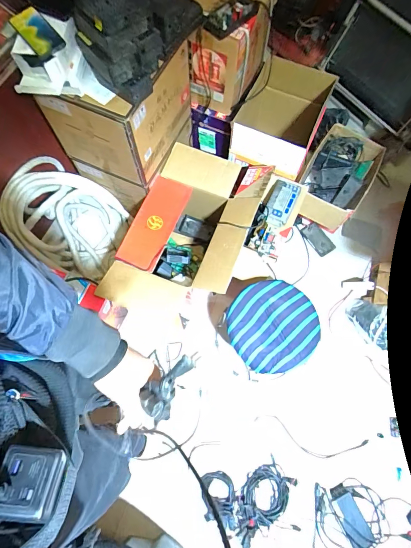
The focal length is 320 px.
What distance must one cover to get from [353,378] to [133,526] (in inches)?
36.63

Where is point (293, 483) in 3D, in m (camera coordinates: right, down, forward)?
(0.303, 0.717, 1.110)

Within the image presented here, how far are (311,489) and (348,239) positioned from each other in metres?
0.967

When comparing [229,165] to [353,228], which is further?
[353,228]

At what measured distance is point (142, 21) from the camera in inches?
30.74

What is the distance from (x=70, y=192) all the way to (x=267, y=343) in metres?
0.949

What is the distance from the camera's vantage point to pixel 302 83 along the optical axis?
1262 millimetres

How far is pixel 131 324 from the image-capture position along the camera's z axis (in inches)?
45.03

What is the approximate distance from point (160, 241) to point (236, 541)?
40.26 inches

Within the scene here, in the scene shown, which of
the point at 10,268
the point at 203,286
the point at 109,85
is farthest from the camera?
the point at 203,286

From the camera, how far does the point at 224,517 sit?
3.501 feet

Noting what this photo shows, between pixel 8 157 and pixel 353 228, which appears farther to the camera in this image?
pixel 353 228

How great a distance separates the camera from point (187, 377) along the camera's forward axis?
1249mm

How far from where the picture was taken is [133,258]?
112.5 cm

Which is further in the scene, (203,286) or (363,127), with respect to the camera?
(363,127)

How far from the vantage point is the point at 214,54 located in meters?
1.052

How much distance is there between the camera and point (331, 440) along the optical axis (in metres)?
1.163

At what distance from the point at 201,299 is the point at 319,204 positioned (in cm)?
59.1

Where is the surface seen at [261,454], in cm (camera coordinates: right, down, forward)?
(19.9, 63.7, 114.6)

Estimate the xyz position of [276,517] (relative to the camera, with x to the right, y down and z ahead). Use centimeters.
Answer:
(23.4, 80.3, 106.8)

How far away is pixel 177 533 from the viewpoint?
1.084 meters

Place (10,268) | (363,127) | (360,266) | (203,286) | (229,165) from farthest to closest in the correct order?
(363,127) > (360,266) > (229,165) > (203,286) > (10,268)

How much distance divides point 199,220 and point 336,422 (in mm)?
952
